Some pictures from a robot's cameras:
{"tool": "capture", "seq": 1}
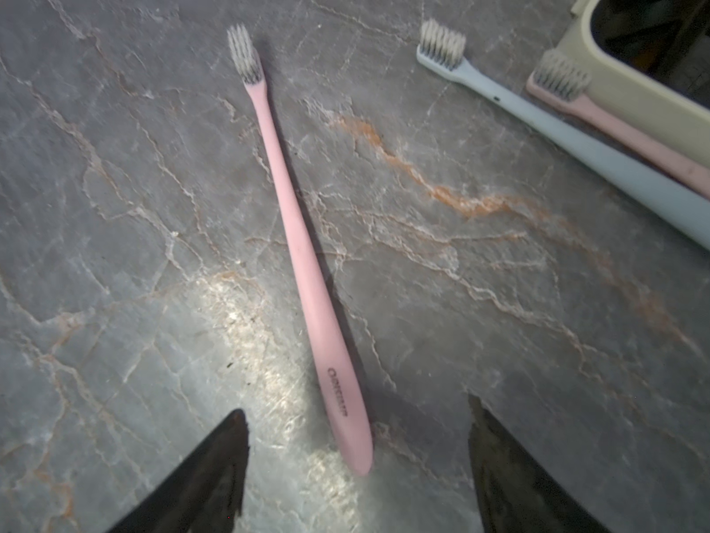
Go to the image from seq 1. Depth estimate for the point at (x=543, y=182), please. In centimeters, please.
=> Roughly 12.7 cm.
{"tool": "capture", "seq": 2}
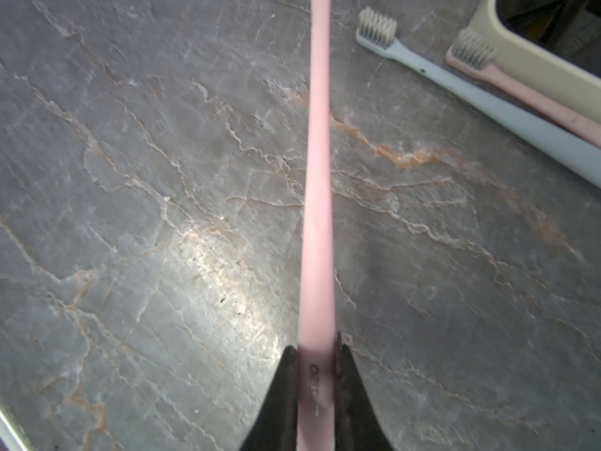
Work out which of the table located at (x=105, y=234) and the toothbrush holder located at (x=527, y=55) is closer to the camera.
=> The toothbrush holder.
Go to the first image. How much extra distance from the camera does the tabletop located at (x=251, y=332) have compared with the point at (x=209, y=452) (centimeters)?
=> Roughly 6.1 cm.
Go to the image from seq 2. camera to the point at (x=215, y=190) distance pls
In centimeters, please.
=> Roughly 14.6 cm.
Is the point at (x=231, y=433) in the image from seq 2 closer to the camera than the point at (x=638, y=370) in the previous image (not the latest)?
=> No.
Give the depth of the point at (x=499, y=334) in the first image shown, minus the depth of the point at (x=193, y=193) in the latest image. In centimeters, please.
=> -2.3 cm.
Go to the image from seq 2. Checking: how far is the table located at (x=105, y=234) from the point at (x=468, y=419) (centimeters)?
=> Roughly 22.3 cm.
